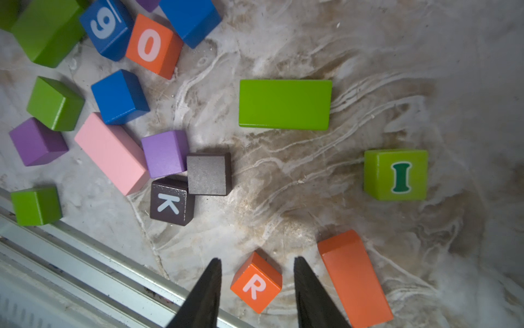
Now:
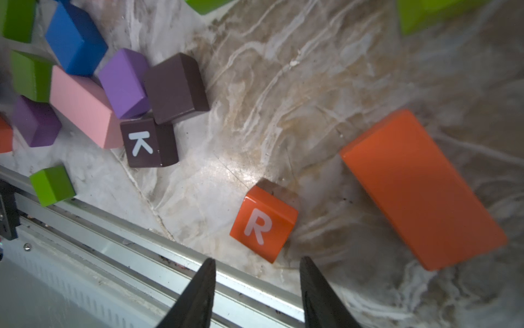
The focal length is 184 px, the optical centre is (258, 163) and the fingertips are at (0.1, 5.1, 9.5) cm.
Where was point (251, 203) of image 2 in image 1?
[253, 269]
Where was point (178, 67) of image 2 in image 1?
[221, 163]
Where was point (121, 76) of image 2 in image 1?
[165, 149]
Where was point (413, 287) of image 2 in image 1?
out of view
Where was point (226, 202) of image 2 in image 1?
[228, 257]
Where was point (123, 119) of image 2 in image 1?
[156, 179]
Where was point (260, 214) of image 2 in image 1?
[259, 279]
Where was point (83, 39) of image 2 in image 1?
[135, 107]
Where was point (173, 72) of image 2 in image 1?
[216, 164]
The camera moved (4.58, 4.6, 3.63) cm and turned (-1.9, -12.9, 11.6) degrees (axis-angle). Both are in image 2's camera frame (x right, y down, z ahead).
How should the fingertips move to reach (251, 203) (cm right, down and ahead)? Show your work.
Same point in image 1: (253, 269)
Lens distortion: small
Corrected for the turn = (253, 269) rotated by (1.9, 12.9, -11.6) degrees = (316, 259)
Parallax in x = 316 - 251 = 65 px
Pixels from centre = 316 - 258 = 58 px
Depth = (focal length * move right - pixels from centre * move ahead) / parallax = (184 * 4.58 - 58 * 3.63) / 65 = (842.72 - 210.54) / 65 = 632.18 / 65 = 9.7 cm
Right of the camera = (x - centre x) * depth / focal length = (251 - 258) * 9.7 / 184 = -0.4 cm
Down from the camera = (y - centre y) * depth / focal length = (203 - 163) * 9.7 / 184 = 2.1 cm
Offset = (right, down, depth) - fingertips = (-0.4, 2.1, 9.7) - (0.1, 5.1, 9.5) = (-0.5, -3.0, 0.2) cm
Would the fingertips close on that exact spot? no
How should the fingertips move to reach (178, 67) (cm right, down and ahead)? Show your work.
Same point in image 1: (221, 163)
Lens distortion: small
Corrected for the turn = (221, 163) rotated by (1.9, 12.9, -11.6) degrees = (263, 160)
Parallax in y = 160 - 67 = 93 px
Pixels from centre = 160 - 163 = -3 px
Depth = (focal length * move down - pixels from centre * move ahead) / parallax = (184 * 4.6 - (-3) * 3.63) / 93 = (846.4 - (-10.89)) / 93 = 857.29 / 93 = 9.2 cm
Right of the camera ~ -4.0 cm
Down from the camera ~ -4.5 cm
Offset = (right, down, depth) - fingertips = (-4.0, -4.5, 9.2) - (0.1, 5.1, 9.5) = (-4.1, -9.6, -0.3) cm
Would the fingertips close on that exact spot? no
